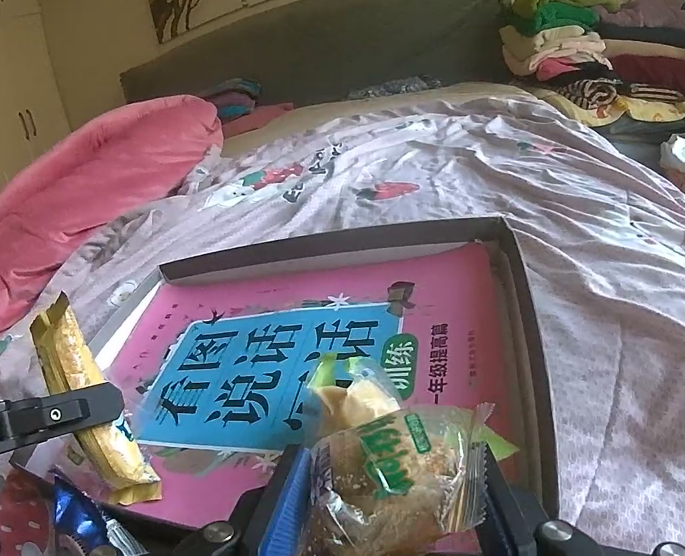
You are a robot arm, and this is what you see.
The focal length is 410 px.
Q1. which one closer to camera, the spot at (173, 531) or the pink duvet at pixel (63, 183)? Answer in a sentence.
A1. That's the spot at (173, 531).

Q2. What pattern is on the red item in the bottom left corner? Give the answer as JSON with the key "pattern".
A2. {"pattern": "white polka dots"}

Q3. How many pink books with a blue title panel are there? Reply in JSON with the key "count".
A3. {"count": 1}

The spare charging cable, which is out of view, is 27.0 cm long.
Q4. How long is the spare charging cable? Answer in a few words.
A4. 27.0 cm

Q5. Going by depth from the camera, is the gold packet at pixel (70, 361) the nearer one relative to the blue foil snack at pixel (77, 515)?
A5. Nope.

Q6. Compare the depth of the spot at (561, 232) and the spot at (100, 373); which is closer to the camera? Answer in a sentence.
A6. The spot at (100, 373) sits closer.

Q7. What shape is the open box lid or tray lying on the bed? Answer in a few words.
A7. Rectangular, with low sides

